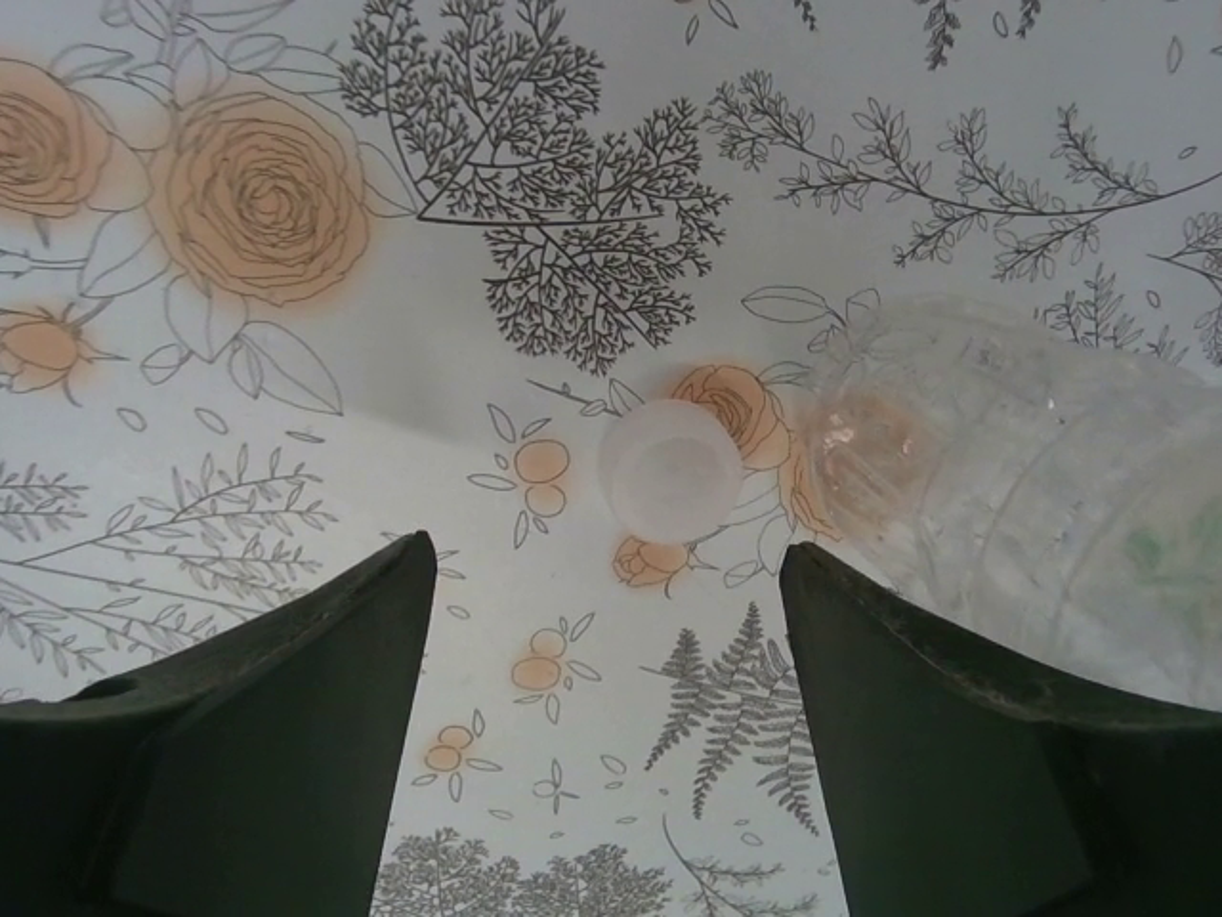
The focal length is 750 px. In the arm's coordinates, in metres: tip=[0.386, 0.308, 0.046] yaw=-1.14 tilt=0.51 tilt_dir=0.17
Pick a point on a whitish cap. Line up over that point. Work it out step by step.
Whitish cap: at (669, 469)
Going straight down, the gripper lands at: (587, 484)
Error right in the image ≈ 0.019 m
Error up in the image ≈ 0.003 m
Image right, in the arm's axes = (cos(yaw), sin(yaw)) = (cos(-1.14), sin(-1.14)) = (0.418, -0.909)
Image up, in the arm's axes = (-sin(yaw), cos(yaw)) = (0.909, 0.418)
Move = error right × image right + error up × image up = 0.019 × (0.418, -0.909) + 0.003 × (0.909, 0.418) = (0.011, -0.016) m
New position = tip + move = (0.386, 0.308) + (0.011, -0.016) = (0.397, 0.292) m
Distance to move = √(0.011² + (-0.016)²) = 0.019 m
Already lined up (within 0.02 m)? 0.019 < 0.02, so yes
